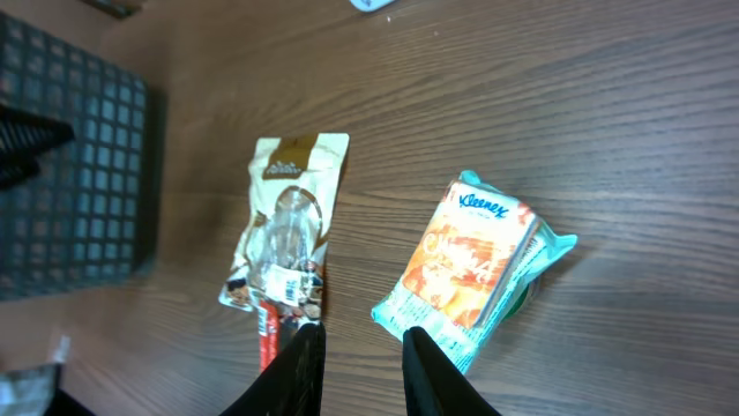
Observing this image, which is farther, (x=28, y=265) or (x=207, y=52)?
(x=207, y=52)

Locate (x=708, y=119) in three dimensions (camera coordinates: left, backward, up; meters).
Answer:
(-0.238, -0.258, 0.060)

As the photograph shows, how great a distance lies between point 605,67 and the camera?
295 millimetres

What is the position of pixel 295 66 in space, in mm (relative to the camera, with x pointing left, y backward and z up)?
(94, -492, 184)

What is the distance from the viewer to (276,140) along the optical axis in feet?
1.627

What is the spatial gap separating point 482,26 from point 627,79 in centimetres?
13.6

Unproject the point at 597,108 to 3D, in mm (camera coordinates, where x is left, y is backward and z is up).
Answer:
(-184, -296, 78)

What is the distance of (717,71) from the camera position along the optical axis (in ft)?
0.844

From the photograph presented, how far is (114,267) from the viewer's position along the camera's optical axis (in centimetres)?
57.6

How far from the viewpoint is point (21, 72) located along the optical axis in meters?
0.481

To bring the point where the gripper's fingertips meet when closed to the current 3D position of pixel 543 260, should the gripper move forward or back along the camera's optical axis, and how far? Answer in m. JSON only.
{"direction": "forward", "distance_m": 0.120}

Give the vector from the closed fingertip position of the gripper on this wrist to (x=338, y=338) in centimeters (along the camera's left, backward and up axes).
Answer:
(3.0, -31.9, -11.1)

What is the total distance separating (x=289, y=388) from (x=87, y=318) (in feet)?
3.054

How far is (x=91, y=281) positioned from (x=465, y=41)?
2.004ft

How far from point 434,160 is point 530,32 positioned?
139 mm

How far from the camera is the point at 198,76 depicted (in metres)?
0.620

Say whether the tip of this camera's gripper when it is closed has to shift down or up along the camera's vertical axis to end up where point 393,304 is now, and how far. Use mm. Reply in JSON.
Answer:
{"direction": "down", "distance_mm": 31}

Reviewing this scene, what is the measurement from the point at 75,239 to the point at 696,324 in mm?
695

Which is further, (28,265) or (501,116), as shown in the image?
(28,265)

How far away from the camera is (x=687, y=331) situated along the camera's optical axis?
254 mm

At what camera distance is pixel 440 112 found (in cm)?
37.0

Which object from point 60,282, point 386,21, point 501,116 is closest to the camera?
point 501,116

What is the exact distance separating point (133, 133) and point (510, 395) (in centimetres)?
63.7

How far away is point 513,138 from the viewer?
0.330 metres

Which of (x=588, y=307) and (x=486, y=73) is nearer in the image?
(x=588, y=307)

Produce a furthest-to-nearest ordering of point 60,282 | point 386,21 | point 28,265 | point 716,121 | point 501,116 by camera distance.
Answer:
point 60,282 > point 28,265 > point 386,21 > point 501,116 > point 716,121

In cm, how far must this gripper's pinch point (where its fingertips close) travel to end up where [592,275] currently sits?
26.1
